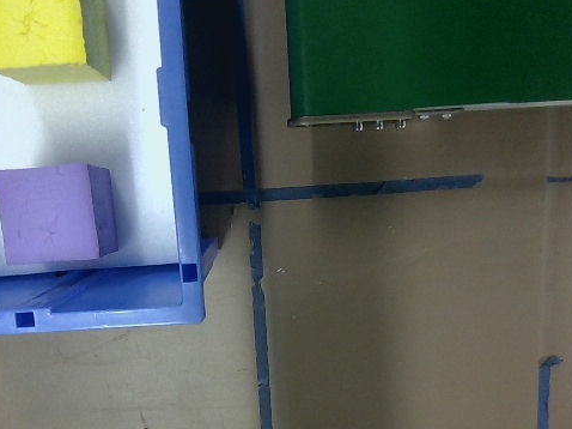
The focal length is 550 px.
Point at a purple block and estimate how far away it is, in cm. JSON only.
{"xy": [55, 210], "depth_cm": 34.8}
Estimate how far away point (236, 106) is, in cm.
42.2
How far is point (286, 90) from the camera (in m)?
0.42
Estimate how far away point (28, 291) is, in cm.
38.1
